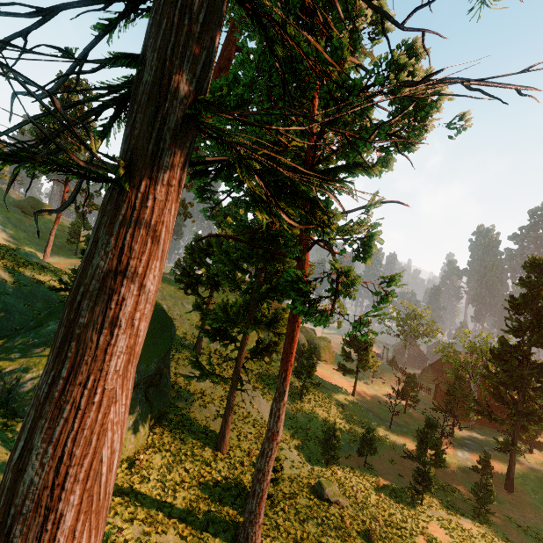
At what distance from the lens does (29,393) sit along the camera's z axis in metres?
13.2

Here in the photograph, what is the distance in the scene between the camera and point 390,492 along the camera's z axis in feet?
74.2

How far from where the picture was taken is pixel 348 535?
15186 mm

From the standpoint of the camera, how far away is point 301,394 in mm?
32287

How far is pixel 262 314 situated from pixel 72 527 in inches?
477

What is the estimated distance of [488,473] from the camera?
93.7ft

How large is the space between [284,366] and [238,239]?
587cm

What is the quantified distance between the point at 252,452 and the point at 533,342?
29.0 m

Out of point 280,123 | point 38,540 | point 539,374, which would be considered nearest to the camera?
point 38,540

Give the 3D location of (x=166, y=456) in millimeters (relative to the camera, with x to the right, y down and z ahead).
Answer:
(-5743, 10135, 15359)

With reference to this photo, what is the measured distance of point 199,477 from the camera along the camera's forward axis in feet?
49.4

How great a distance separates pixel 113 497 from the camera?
38.3 feet

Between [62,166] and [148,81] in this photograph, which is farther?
[148,81]

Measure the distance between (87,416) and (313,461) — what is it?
80.1 ft

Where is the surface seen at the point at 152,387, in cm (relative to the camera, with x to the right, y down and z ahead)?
(-743, 728, 1755)

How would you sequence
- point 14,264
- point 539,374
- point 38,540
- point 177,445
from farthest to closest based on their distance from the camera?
point 539,374 > point 14,264 > point 177,445 > point 38,540

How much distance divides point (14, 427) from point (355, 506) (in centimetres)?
1971

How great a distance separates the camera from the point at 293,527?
1426 cm

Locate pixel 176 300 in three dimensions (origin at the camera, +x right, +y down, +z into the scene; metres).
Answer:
(-13.43, 4.18, 39.72)

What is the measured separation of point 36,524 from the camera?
4165 mm

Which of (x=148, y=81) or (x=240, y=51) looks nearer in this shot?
(x=148, y=81)

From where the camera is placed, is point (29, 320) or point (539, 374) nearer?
point (29, 320)

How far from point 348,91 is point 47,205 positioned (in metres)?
71.4
